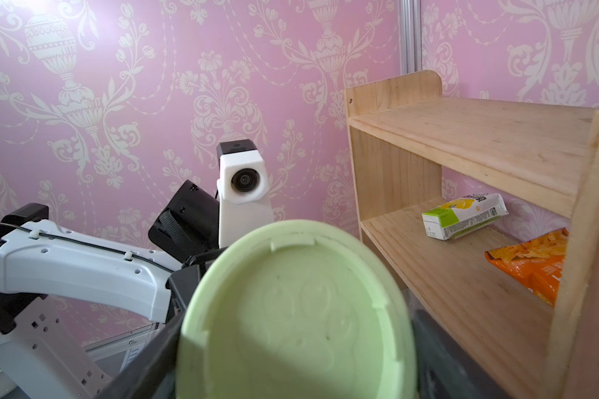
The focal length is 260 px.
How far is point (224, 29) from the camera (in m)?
0.565
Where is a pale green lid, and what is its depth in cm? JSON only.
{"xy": [332, 367], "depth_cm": 8.0}
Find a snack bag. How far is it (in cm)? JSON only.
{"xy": [531, 262], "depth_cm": 33.8}
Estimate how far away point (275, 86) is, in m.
0.623
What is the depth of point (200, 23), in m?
0.552
